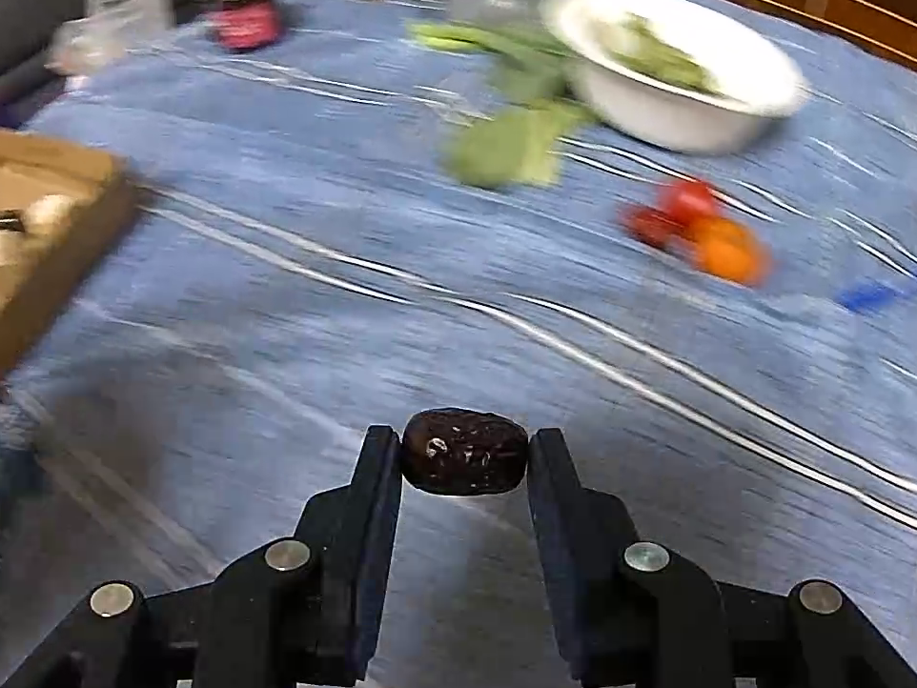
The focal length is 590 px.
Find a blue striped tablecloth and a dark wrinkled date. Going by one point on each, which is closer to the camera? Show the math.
Blue striped tablecloth: pixel (467, 301), depth: about 25.0 cm
Dark wrinkled date: pixel (464, 451), depth: about 11.4 cm
Depths: 11.4 < 25.0
Closer to the camera: dark wrinkled date
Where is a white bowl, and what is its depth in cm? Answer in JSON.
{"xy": [676, 110], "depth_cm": 27.5}
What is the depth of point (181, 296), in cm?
26.4
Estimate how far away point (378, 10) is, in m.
0.471
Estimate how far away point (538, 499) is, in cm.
10.3
